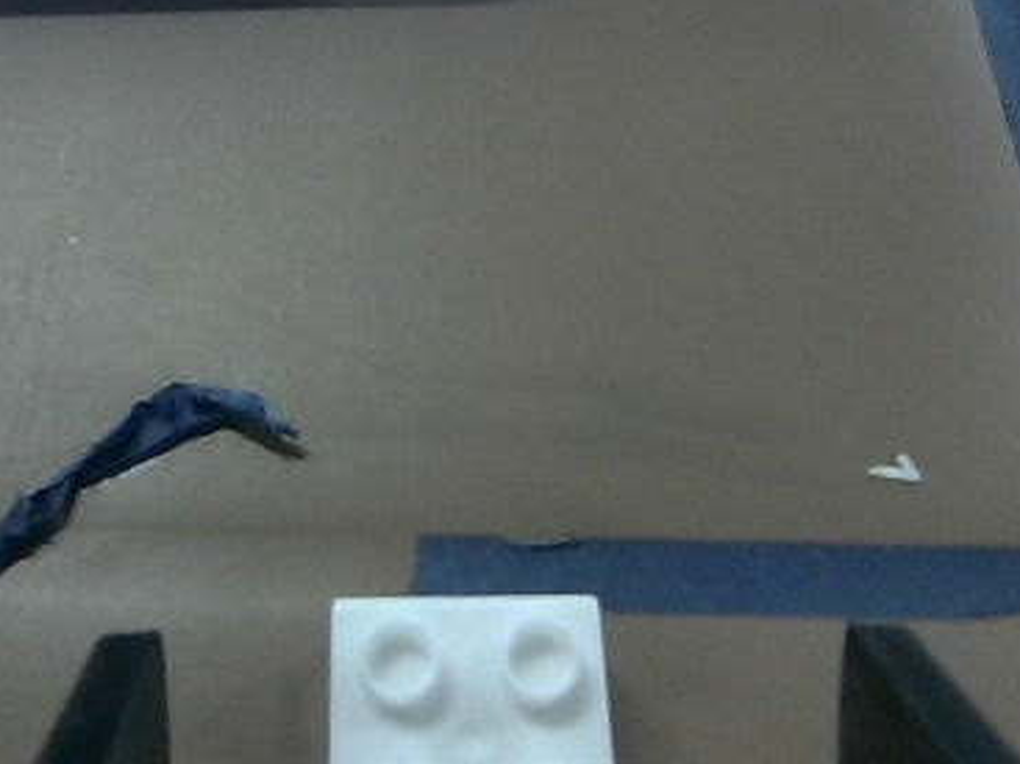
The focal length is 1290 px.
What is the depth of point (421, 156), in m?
0.210
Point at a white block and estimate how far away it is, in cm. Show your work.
Location: (468, 704)
Edges: (332, 737), (610, 737)
Size in pixels = 610 − 332 = 278 px
Actual size ≈ 3.1 cm
Depth = focal length × actual size ÷ size in pixels = 1290 × 3.1 ÷ 278 = 14.4 cm
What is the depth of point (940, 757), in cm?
12.0
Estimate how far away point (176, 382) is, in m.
0.188
